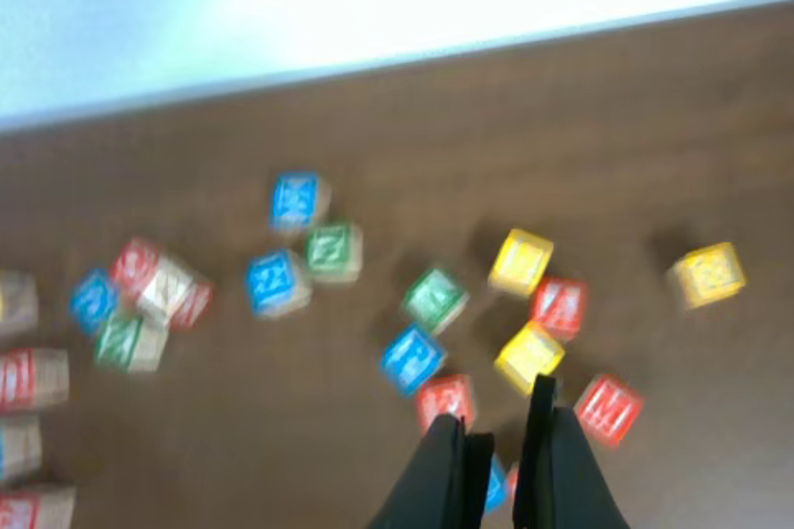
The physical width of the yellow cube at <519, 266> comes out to 3 centimeters.
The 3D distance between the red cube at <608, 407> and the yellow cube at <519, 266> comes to 10 centimeters.
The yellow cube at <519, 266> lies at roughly 35 centimeters from the camera.
